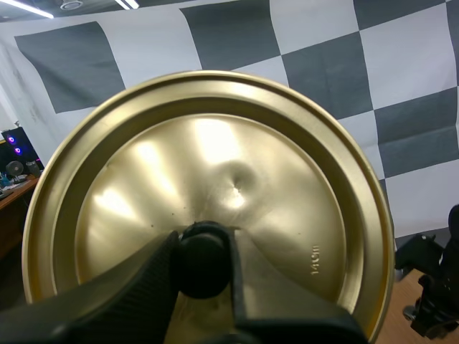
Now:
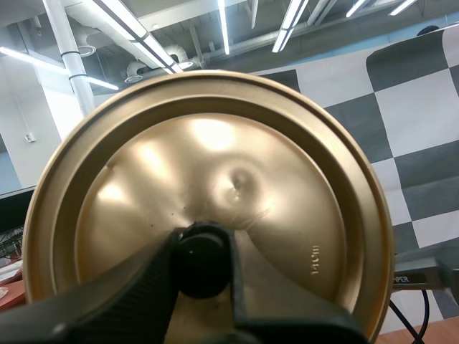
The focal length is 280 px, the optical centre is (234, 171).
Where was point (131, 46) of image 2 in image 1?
out of view
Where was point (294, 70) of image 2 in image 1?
[267, 1]
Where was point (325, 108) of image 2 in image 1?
[302, 49]
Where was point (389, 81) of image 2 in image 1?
[377, 17]
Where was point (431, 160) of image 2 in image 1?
[412, 113]
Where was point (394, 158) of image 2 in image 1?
[374, 110]
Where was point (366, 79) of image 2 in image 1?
[351, 14]
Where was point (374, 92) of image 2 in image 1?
[359, 30]
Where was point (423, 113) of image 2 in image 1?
[410, 58]
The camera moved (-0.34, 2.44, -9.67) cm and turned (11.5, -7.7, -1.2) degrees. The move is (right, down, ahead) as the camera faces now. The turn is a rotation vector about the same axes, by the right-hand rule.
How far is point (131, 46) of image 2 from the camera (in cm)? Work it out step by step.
Same point in image 1: out of view, so can't triangulate
Depth by eye ≈ 351.5 cm
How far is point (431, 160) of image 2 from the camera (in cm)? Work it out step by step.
Same point in image 1: (412, 113)
Lens distortion: small
With the camera's turn undone = (412, 113) rotated by (-11.5, 7.7, 1.2) degrees = (466, 172)
Disparity in x = 466 − 431 = 35 px
Pixels from centre = 466 − 234 = 232 px
Depth = (focal length × move right − pixels from centre × move ahead) ÷ disparity = (280 × (-0.34) − 232 × (-9.67)) ÷ 35 = (-95.2 − (-2243.44)) ÷ 35 = 2148.24 ÷ 35 = 61.4 cm
